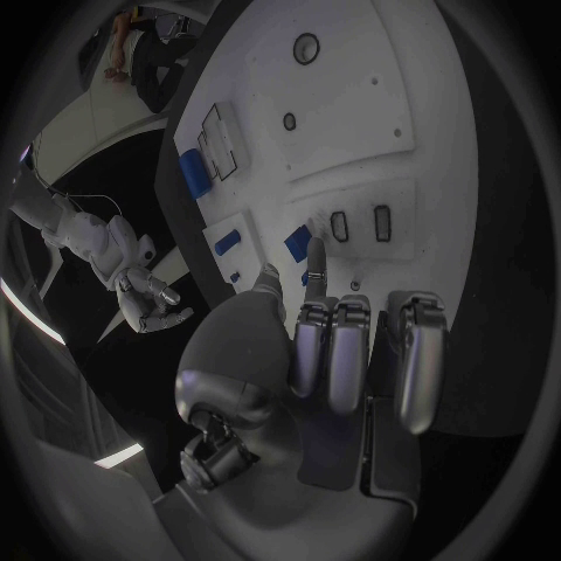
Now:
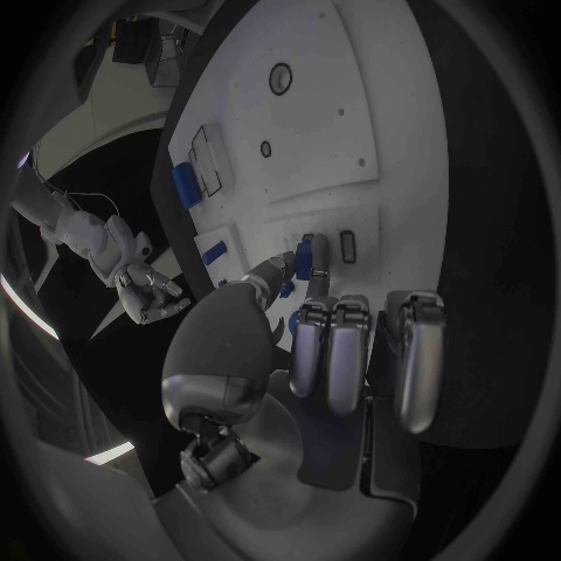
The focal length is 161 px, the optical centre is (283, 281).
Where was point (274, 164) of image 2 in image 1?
[298, 138]
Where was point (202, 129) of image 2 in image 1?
[215, 107]
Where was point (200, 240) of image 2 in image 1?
[210, 232]
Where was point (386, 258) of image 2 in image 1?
[420, 235]
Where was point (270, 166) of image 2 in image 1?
[294, 140]
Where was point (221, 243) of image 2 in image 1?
[234, 232]
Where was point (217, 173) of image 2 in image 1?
[232, 153]
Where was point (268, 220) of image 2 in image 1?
[289, 201]
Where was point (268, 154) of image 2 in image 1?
[292, 127]
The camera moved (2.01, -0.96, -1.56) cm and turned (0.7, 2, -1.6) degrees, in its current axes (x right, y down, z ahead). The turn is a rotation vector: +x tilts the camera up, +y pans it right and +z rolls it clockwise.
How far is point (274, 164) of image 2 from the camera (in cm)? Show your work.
In image 1: (298, 138)
Lens distortion: too large to triangulate
Estimated depth ≈ 12.9 cm
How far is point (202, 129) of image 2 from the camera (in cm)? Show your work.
In image 1: (215, 107)
Lens distortion: too large to triangulate
Estimated depth ≈ 13.9 cm
